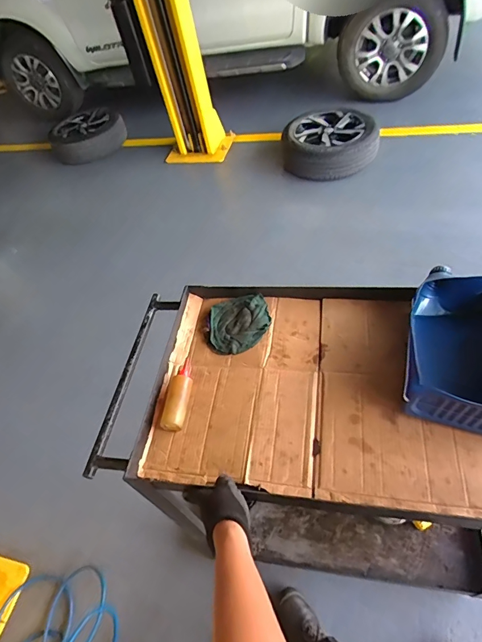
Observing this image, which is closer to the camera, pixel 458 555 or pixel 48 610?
pixel 458 555

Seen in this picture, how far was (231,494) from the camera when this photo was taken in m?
0.590

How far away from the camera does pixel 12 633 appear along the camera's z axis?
1.294 metres

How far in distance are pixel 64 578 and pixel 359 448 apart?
1.311 meters

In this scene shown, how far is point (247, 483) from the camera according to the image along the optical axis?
67.9 cm

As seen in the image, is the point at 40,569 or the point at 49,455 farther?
the point at 49,455

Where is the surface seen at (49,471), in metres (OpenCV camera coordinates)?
(-0.801, 0.632, 1.638)

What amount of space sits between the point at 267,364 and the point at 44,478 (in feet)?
4.336

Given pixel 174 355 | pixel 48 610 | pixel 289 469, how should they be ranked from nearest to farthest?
pixel 289 469, pixel 174 355, pixel 48 610

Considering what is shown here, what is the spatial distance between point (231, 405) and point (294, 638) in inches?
31.97

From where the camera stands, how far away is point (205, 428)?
2.433 ft

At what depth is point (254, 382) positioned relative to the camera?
0.791 meters

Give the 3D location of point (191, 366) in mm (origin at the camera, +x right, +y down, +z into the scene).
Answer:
(-108, 99, 848)

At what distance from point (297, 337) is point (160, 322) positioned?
58.3 centimetres

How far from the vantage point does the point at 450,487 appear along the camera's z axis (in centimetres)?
61.9

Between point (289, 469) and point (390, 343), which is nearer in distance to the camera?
point (289, 469)

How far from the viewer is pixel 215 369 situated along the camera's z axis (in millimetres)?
842

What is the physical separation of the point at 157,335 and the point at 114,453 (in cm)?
38.8

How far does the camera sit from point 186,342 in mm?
888

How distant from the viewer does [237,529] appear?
1.738 ft

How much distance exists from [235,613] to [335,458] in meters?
0.325

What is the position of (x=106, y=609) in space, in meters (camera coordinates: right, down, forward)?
(-0.422, 0.906, 1.229)

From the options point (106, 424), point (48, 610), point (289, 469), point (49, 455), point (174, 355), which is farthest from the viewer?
point (49, 455)
